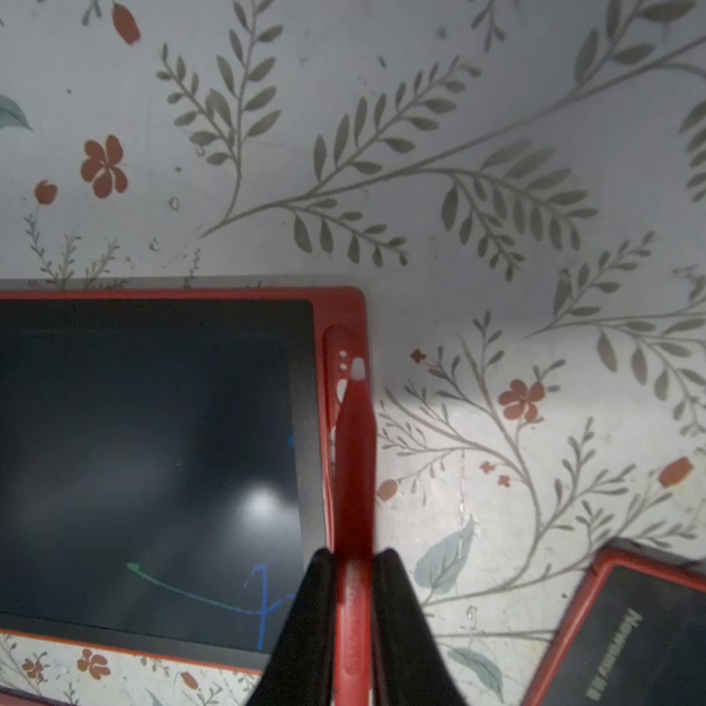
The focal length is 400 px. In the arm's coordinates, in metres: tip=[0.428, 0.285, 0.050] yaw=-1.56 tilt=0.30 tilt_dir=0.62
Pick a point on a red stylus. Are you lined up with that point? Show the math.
Red stylus: at (352, 586)
Going straight down, the gripper lands at: (363, 572)
Offset right in the picture ≈ -0.002 m
Offset up in the picture ≈ 0.003 m
Picture right, in the arm's axes = (cos(yaw), sin(yaw)) = (cos(-1.56), sin(-1.56)) = (0.011, -1.000)
Picture up, in the arm's axes = (-sin(yaw), cos(yaw)) = (1.000, 0.011)
Move = offset right × picture right + offset up × picture up = -0.002 × (0.011, -1.000) + 0.003 × (1.000, 0.011) = (0.003, 0.002) m
New position = tip + move = (0.428, 0.285) + (0.003, 0.002) = (0.431, 0.287) m
Distance to move = √(0.003² + 0.002²) = 0.004 m
Lined up (within 0.02 m)? 0.004 < 0.02, so yes
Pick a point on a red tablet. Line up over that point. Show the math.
Red tablet: at (86, 445)
Going straight down, the gripper lands at: (363, 572)
Offset right in the picture ≈ -0.109 m
Offset up in the picture ≈ 0.005 m
Picture right, in the arm's axes = (cos(yaw), sin(yaw)) = (cos(-1.56), sin(-1.56)) = (0.011, -1.000)
Picture up, in the arm's axes = (-sin(yaw), cos(yaw)) = (1.000, 0.011)
Move = offset right × picture right + offset up × picture up = -0.109 × (0.011, -1.000) + 0.005 × (1.000, 0.011) = (0.004, 0.109) m
New position = tip + move = (0.428, 0.285) + (0.004, 0.109) = (0.432, 0.394) m
Distance to move = √(0.004² + 0.109²) = 0.109 m
Lined up before moving (within 0.02 m)? 0.109 ≥ 0.02, so no
